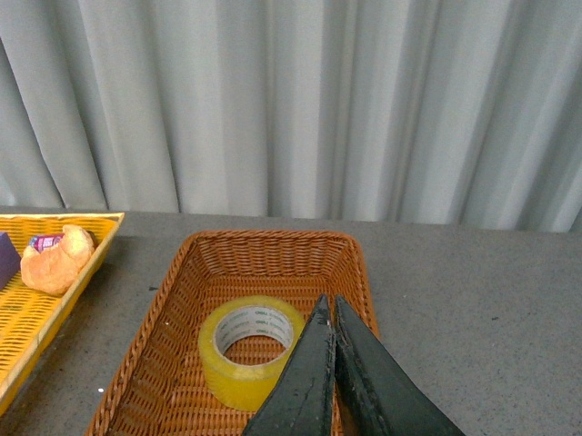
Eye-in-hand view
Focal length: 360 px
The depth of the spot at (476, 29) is 0.509 metres.
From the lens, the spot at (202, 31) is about 0.518 metres away.
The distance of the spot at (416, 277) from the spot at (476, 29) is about 0.367 metres.
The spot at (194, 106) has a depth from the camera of 0.587 metres.
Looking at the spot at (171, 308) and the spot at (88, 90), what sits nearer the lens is the spot at (171, 308).
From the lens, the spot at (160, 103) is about 0.599 metres away.
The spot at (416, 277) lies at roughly 0.542 metres from the camera.
